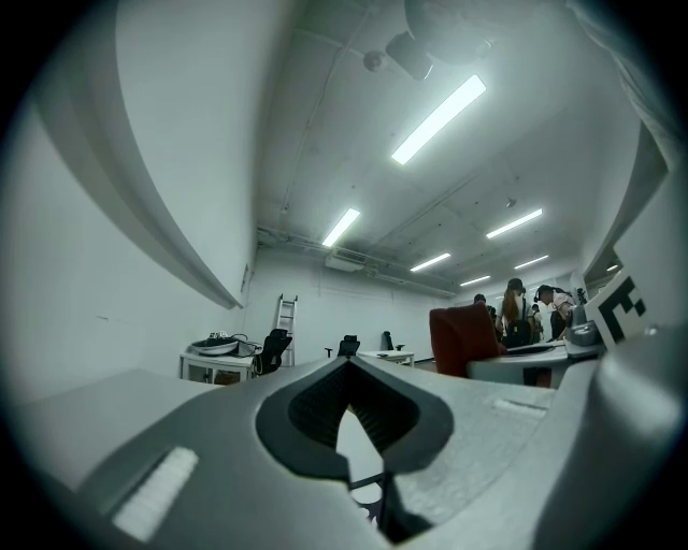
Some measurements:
Prompt: Which is closest to the camera between pixel x=368, y=293 and the cloth at x=464, y=337?
Response: The cloth at x=464, y=337

Prompt: Need depth of pixel x=330, y=331 from the camera. I need it in metres.
Response: About 3.80 meters

Prompt: which is nearer, pixel x=327, y=169 or pixel x=482, y=366
Response: Pixel x=482, y=366

Prompt: distance from camera to pixel x=306, y=321 (metres)?
Response: About 3.64 meters

Prompt: How far is pixel x=270, y=277 from me, looking through this camera (metres)?
Response: About 3.61 meters

Prompt: how far away is pixel x=327, y=169 from the cloth at x=464, y=337
I need it in metres.
Response: About 2.63 meters

Prompt: Could you estimate how far pixel x=288, y=191 is from the camera (metres)?
Response: About 2.24 meters

